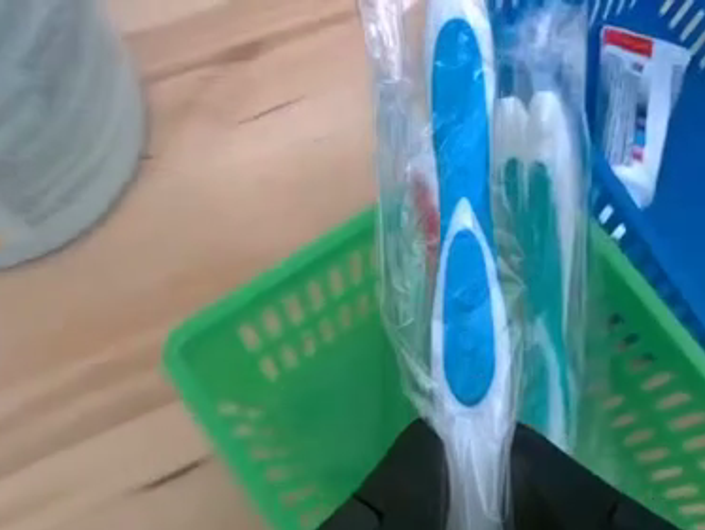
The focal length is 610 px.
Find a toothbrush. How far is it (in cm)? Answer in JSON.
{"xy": [471, 332], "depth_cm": 10.1}
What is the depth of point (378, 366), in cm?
20.4
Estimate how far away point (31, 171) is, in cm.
16.6
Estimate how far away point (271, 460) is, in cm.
19.2
